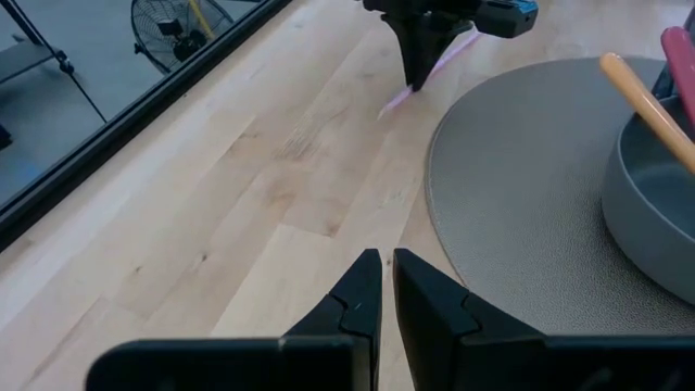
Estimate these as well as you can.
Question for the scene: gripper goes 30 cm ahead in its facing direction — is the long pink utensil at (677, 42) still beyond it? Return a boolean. False
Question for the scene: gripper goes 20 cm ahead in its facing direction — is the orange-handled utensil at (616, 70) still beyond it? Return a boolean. False
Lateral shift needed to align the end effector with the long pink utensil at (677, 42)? Right by 8.4 in
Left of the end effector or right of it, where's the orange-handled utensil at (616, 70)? Right
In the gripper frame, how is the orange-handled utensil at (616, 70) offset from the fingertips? Right by 6.6 in; up by 2.3 in; forward by 6.0 in
